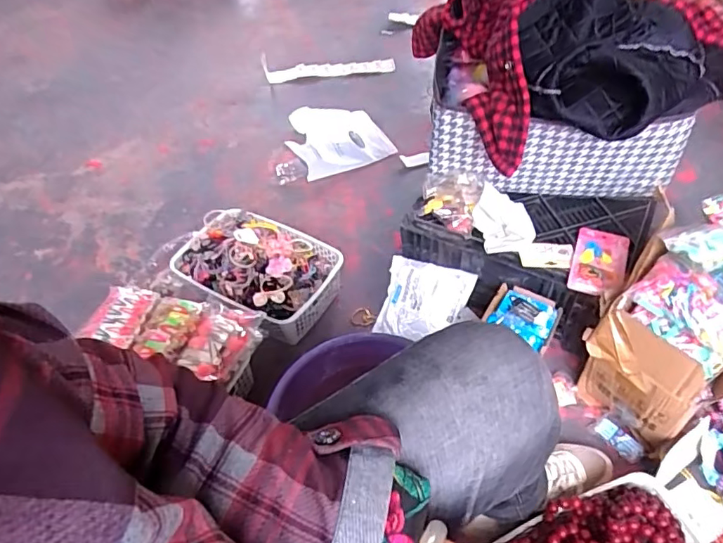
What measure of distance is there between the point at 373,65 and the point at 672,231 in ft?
3.97

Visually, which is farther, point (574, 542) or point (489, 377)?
point (574, 542)

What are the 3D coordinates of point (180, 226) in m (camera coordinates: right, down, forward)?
(-0.432, -0.107, 1.288)

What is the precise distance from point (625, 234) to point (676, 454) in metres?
0.35

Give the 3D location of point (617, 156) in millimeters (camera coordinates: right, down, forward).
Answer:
(408, -183, 803)

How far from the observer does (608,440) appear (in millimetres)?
805

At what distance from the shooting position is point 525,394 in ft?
1.25

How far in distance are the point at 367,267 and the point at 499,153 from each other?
0.44m

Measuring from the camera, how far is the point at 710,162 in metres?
1.20

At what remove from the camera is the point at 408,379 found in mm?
396

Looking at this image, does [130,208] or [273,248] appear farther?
[130,208]

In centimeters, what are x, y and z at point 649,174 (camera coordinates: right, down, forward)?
(48.0, -16.1, 83.5)

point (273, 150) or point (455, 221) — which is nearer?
point (455, 221)

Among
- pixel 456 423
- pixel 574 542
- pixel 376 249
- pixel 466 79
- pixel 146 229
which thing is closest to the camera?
pixel 456 423

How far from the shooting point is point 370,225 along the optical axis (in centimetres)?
120.3

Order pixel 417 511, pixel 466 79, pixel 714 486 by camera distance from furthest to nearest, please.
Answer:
pixel 466 79, pixel 714 486, pixel 417 511

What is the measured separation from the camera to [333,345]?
862 mm

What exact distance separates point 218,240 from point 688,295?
2.611 ft

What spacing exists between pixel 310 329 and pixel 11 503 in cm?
83.5

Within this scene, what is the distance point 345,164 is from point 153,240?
49.0cm

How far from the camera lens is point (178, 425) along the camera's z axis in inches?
12.97

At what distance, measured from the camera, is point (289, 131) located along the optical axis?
1.45 metres

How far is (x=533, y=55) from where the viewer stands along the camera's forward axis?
2.396 feet
